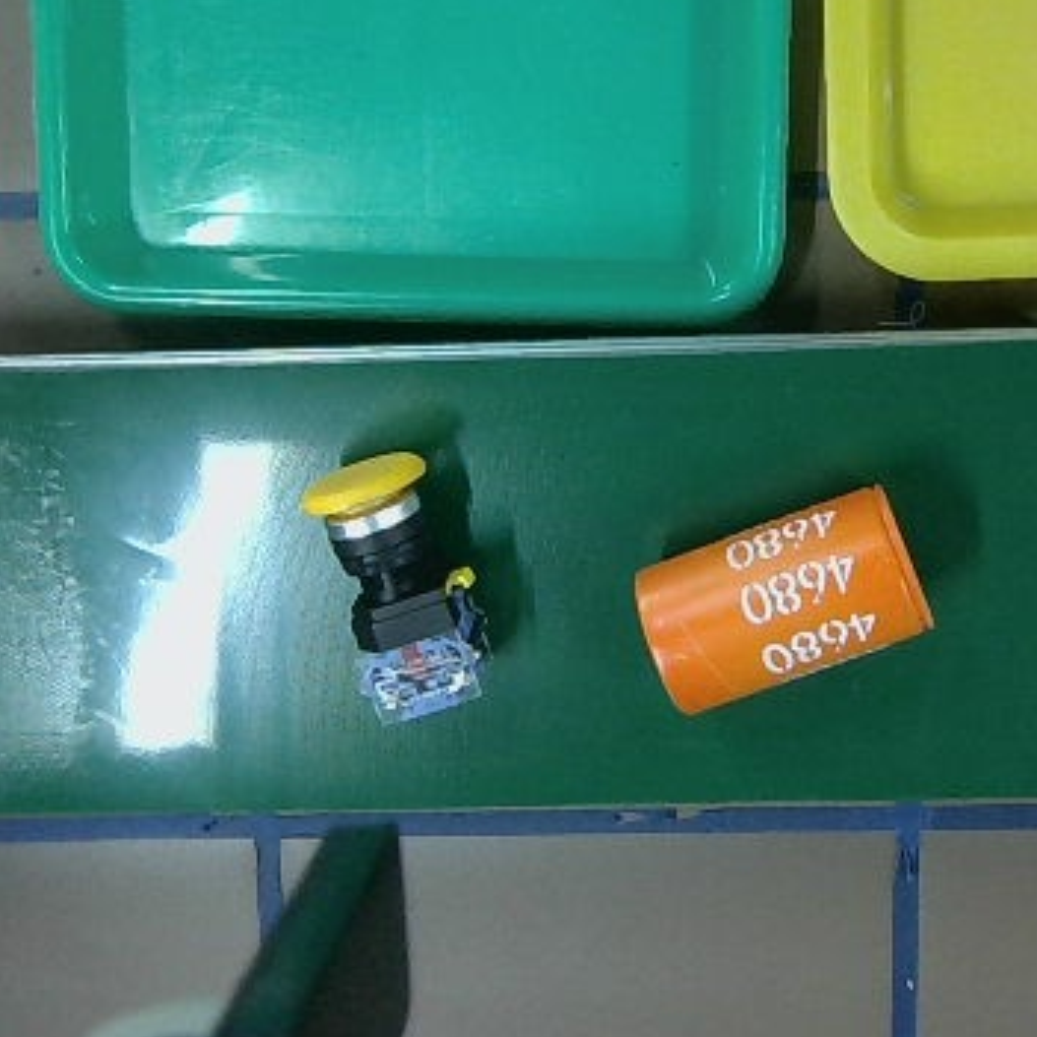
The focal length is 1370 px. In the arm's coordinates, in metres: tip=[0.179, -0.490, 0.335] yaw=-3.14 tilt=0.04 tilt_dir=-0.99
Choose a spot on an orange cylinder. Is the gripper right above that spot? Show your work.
Orange cylinder: at (813, 589)
Where the gripper would land: (771, 466)
Gap right in the picture ≈ 0.012 m
Gap up in the picture ≈ -0.032 m
Picture right, in the arm's axes = (cos(yaw), sin(yaw)) = (cos(-3.14), sin(-3.14)) = (-1.000, -0.002)
Picture up, in the arm's axes = (-sin(yaw), cos(yaw)) = (0.002, -1.000)
Move = gap right * picture right + gap up * picture up = 0.012 * (-1.000, -0.002) + (-0.032) * (0.002, -1.000) = (-0.012, 0.032) m
Goal = tip + move = (0.179, -0.490) + (-0.012, 0.032) = (0.167, -0.458) m
Distance to move = sqrt((-0.012)^2 + 0.032^2) = 0.034 m
Lined up (within 0.02 m)? 0.034 >= 0.02, so no
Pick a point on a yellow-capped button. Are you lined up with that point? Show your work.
Yellow-capped button: at (361, 486)
Where the gripper would land: (771, 466)
Gap right in the picture ≈ -0.124 m
Gap up in the picture ≈ -0.001 m
Picture right, in the arm's axes = (cos(yaw), sin(yaw)) = (cos(-3.14), sin(-3.14)) = (-1.000, -0.002)
Picture up, in the arm's axes = (-sin(yaw), cos(yaw)) = (0.002, -1.000)
Move = gap right * picture right + gap up * picture up = -0.124 * (-1.000, -0.002) + (-0.001) * (0.002, -1.000) = (0.124, 0.001) m
Goal = tip + move = (0.179, -0.490) + (0.124, 0.001) = (0.303, -0.489) m
Distance to move = sqrt(0.124^2 + 0.001^2) = 0.124 m
Lined up (within 0.02 m)? 0.124 >= 0.02, so no
